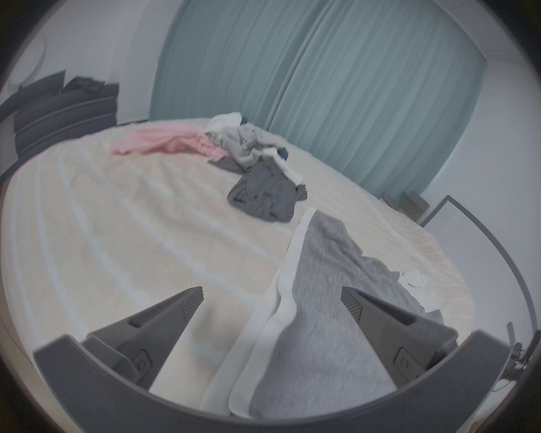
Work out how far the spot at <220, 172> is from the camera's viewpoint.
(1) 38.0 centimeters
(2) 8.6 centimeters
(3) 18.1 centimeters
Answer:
(1) 38.0 centimeters
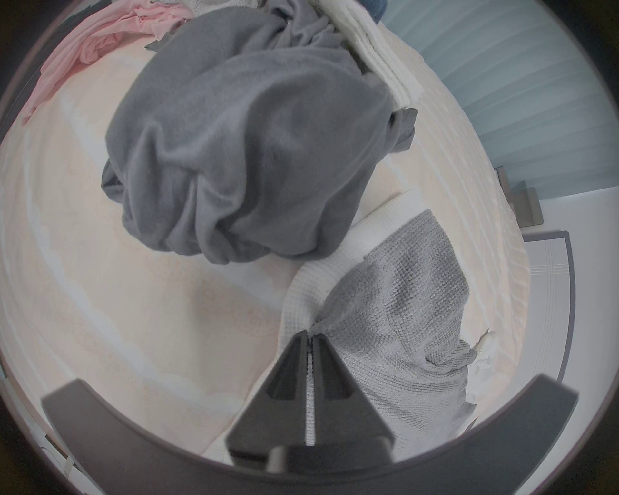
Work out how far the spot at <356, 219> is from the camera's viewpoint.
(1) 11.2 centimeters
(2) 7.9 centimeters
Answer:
(1) 11.2 centimeters
